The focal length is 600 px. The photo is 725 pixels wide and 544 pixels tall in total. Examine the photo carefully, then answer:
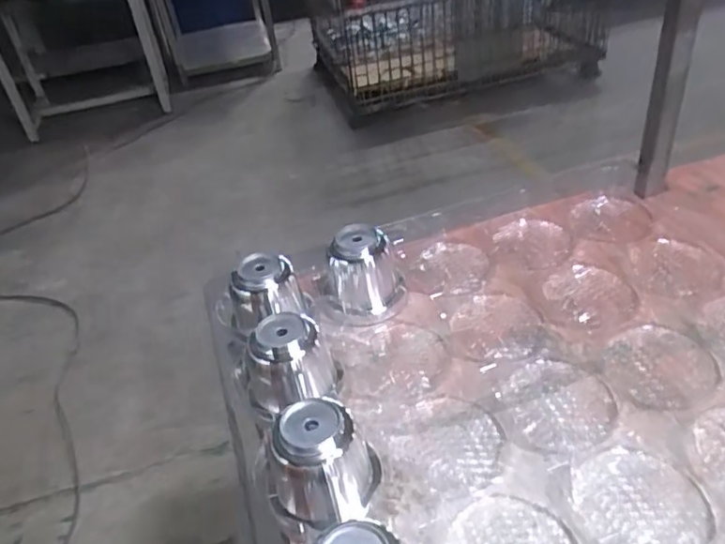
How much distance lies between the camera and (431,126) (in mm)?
2755

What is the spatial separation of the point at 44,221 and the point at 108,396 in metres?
1.136

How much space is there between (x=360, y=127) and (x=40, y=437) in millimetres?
1795

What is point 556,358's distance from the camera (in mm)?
569

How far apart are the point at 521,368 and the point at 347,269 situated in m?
0.198

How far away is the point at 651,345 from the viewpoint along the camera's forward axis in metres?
0.569

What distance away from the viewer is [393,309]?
64.2 centimetres

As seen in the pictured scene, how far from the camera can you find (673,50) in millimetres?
666

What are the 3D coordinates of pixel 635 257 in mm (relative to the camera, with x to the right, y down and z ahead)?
(312, -17, 683)

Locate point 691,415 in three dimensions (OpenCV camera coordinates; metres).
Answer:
(0.276, 0.120, 0.501)

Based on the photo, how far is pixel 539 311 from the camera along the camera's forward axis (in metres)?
0.622

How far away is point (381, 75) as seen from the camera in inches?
111.42

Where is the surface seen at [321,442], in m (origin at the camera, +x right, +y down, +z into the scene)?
(-0.029, 0.120, 0.421)

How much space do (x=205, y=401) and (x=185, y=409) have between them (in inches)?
2.54

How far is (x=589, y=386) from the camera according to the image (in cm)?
53.6

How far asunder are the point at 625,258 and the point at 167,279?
1.658 metres

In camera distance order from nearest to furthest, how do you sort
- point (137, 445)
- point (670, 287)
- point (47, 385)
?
1. point (670, 287)
2. point (137, 445)
3. point (47, 385)

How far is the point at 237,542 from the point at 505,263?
0.888 meters

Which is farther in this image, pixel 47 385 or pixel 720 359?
pixel 47 385

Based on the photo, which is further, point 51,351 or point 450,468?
point 51,351

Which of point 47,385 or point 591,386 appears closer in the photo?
point 591,386

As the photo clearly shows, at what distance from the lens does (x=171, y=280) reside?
6.600 feet

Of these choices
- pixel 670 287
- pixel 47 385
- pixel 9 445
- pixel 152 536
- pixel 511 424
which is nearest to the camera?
pixel 511 424
